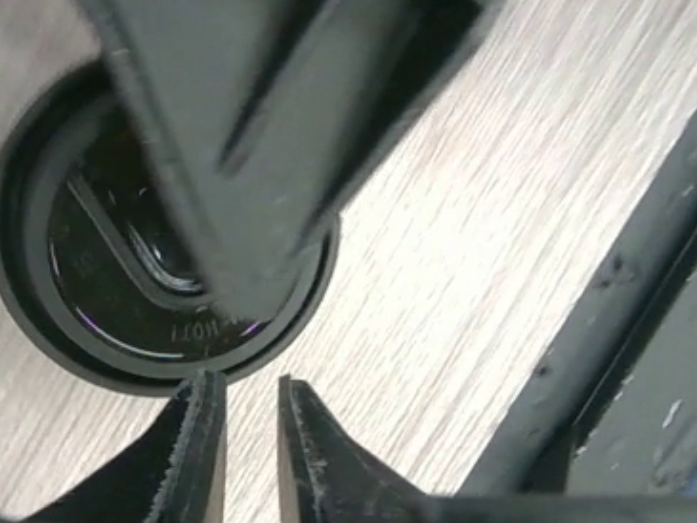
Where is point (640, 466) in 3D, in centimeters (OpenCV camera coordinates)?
(13.2, 9.4, 35.2)

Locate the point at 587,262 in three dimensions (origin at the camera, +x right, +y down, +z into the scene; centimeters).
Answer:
(10.1, 0.1, 33.2)

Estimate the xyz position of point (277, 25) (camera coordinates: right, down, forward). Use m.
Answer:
(-0.012, -0.038, 0.123)

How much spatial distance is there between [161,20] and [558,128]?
0.236 m

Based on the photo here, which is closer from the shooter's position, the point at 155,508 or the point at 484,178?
the point at 155,508

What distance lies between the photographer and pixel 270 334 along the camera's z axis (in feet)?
0.562

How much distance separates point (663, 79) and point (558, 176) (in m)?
0.062

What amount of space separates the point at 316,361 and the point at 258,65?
0.619 ft

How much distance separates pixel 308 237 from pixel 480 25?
50 mm

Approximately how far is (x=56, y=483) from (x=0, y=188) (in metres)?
0.156

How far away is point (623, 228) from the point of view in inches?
13.96

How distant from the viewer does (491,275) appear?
0.320 metres

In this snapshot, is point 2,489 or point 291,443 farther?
point 2,489

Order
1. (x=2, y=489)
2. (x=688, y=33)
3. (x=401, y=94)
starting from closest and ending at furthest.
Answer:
(x=401, y=94), (x=2, y=489), (x=688, y=33)

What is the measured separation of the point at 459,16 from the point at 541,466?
27.3 cm

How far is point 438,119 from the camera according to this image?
30.5cm

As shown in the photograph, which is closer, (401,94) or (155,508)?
(155,508)

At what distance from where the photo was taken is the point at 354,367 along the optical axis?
30.5cm

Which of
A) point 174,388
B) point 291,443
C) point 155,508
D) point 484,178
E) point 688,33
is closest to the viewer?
point 155,508

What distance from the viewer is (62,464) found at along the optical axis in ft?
0.895

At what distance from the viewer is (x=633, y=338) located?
35.3cm

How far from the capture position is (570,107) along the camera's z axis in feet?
1.056

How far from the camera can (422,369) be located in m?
0.315
